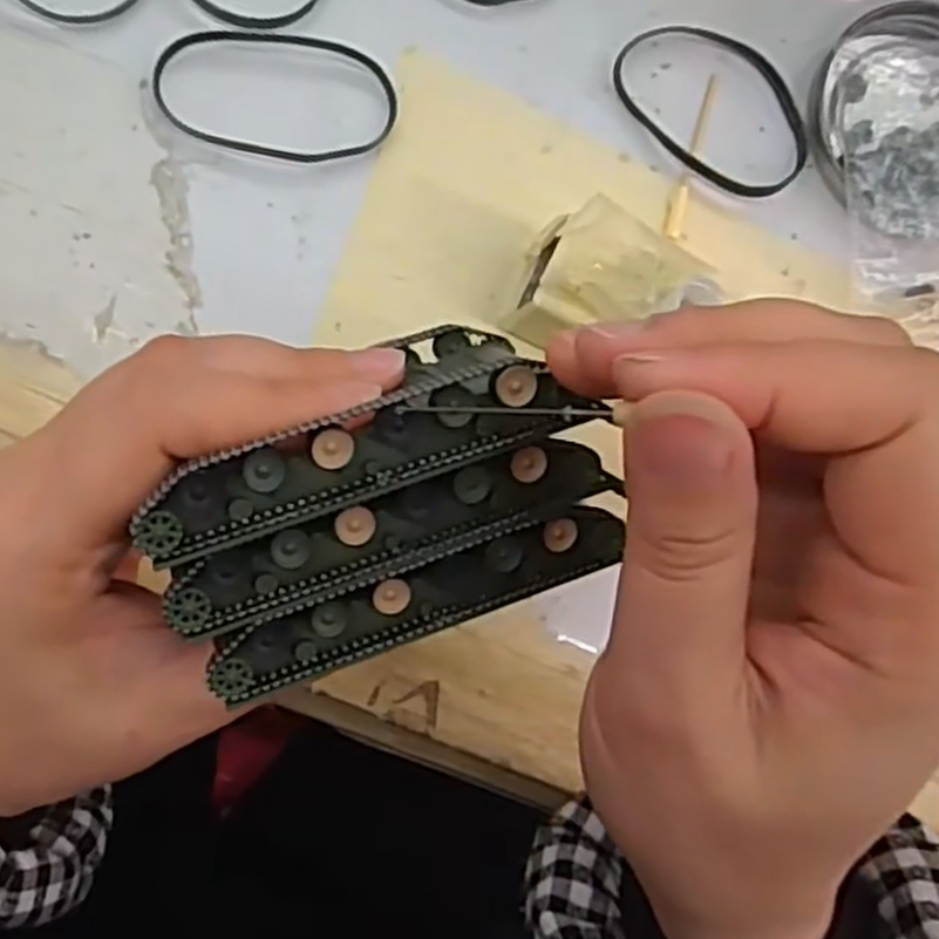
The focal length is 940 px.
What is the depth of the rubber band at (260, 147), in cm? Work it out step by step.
Edge pixels: (149, 80), (399, 112)
Physical size ≈ 7.7 cm
Apparent size = √((399 − 149)² + (112 − 80)²) = 252 px
Depth = focal length × physical size ÷ apparent size = 940 × 7.7 ÷ 252 = 28.7 cm
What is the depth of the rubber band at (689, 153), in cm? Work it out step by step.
Edge pixels: (639, 33), (791, 185)
Physical size ≈ 7.1 cm
Apparent size = √((791 − 639)² + (185 − 33)²) = 215 px
Depth = focal length × physical size ÷ apparent size = 940 × 7.1 ÷ 215 = 31.0 cm
